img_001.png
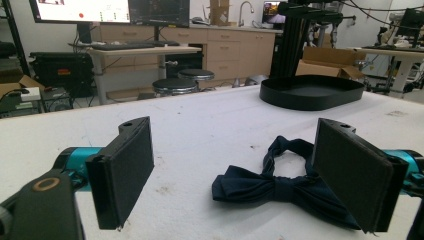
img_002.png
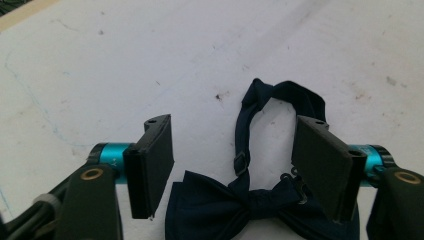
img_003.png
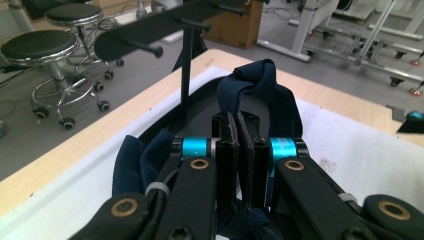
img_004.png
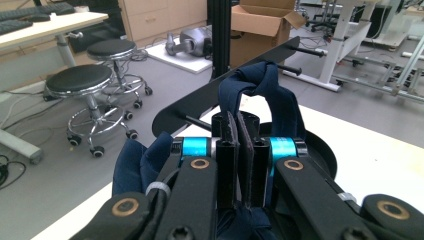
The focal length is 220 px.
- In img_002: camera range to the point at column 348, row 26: 0.22 m
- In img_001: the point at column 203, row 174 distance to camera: 0.22 m
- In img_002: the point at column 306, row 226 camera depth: 0.13 m
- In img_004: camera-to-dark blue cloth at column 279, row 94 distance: 0.13 m
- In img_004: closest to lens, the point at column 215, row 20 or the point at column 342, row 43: The point at column 215, row 20
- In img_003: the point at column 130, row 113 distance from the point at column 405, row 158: 0.46 m
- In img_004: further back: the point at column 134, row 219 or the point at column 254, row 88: The point at column 254, row 88
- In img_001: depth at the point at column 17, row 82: 1.69 m
